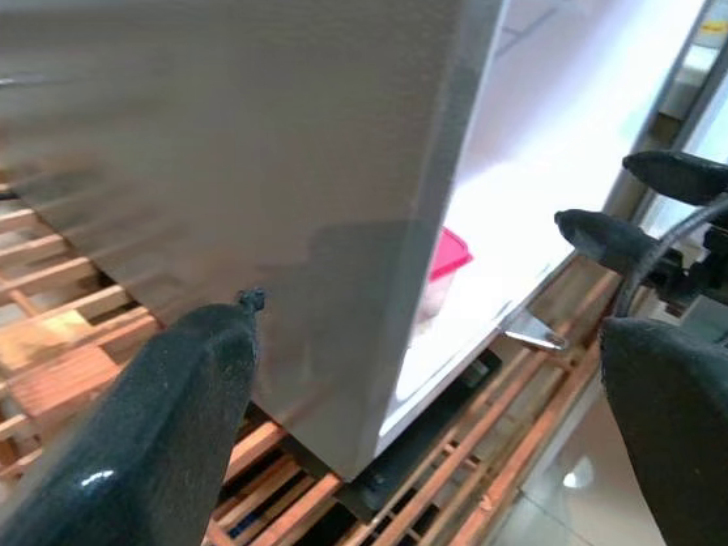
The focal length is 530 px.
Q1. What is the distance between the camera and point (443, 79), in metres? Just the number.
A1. 0.158

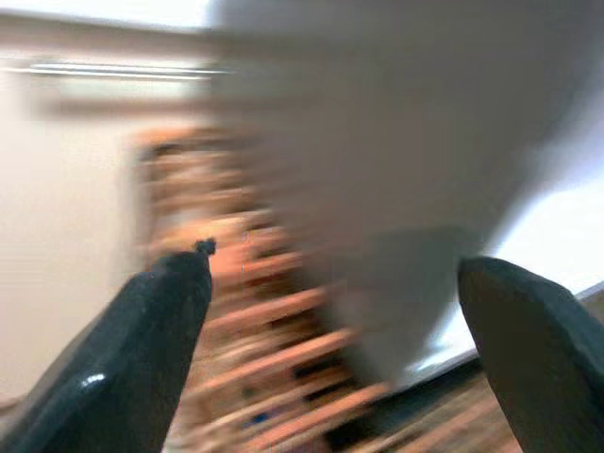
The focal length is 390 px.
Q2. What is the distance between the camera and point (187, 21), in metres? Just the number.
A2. 0.431

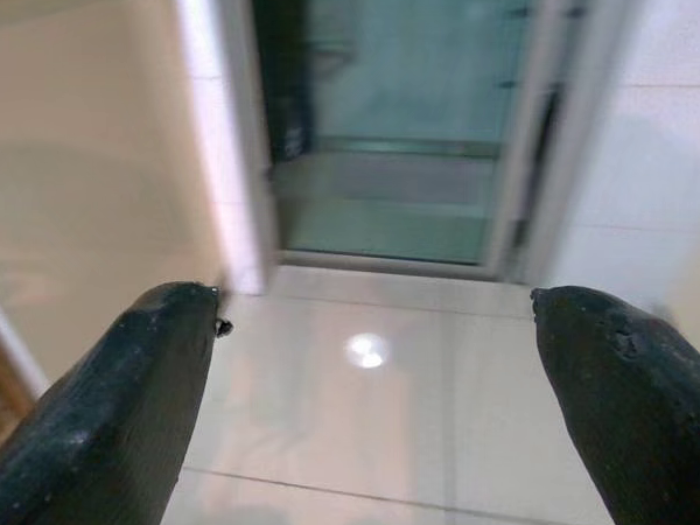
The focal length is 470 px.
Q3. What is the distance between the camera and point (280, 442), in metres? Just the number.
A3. 0.849

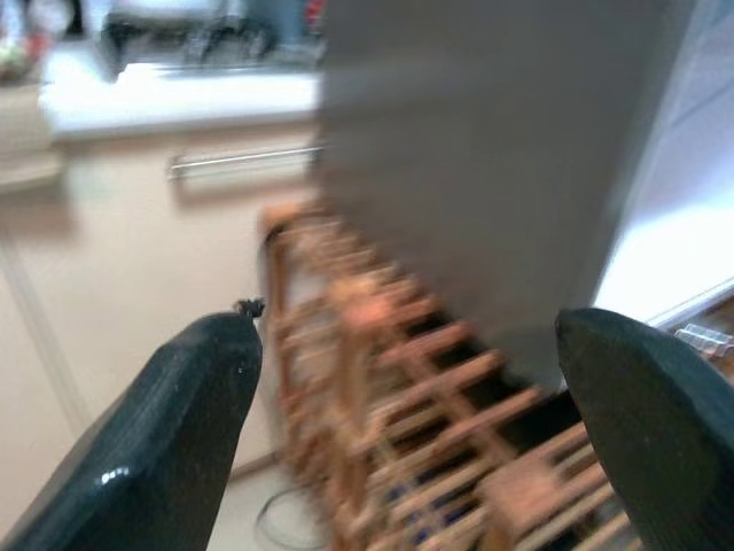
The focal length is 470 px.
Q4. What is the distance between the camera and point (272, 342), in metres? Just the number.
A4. 0.749

